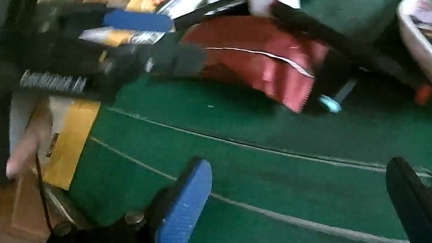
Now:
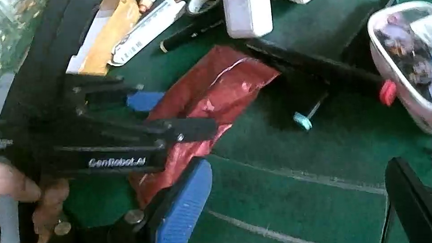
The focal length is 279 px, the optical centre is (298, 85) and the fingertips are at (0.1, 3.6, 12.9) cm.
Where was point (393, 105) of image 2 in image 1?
[426, 88]
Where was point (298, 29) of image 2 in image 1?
[327, 17]
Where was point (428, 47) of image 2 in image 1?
out of view
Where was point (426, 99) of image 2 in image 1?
out of view
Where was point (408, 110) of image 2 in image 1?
out of view
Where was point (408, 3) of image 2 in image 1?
out of view
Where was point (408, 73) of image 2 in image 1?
out of view
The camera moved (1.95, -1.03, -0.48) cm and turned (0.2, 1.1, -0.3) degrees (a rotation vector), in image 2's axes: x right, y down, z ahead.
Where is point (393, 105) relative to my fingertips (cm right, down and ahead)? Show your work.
In image 1: (426, 88)
Lens distortion: too large to triangulate
Depth ≈ 19.3 cm
Right of the camera ≈ 6.9 cm
Down from the camera ≈ 1.4 cm
From the fingertips = (right, down, depth) − fingertips = (6.9, 1.4, 19.3) − (0.1, 3.6, 12.9) = (6.8, -2.2, 6.4) cm
Would closing now pinch that exact spot? no
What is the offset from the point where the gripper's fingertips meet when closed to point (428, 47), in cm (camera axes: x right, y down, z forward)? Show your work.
In image 1: out of view, so can't triangulate
Depth ≈ 17.4 cm
Right of the camera ≈ 8.9 cm
Down from the camera ≈ -2.6 cm
From the fingertips = (right, down, depth) − fingertips = (8.9, -2.6, 17.4) − (0.1, 3.6, 12.9) = (8.8, -6.2, 4.5) cm
Would closing now pinch that exact spot? no
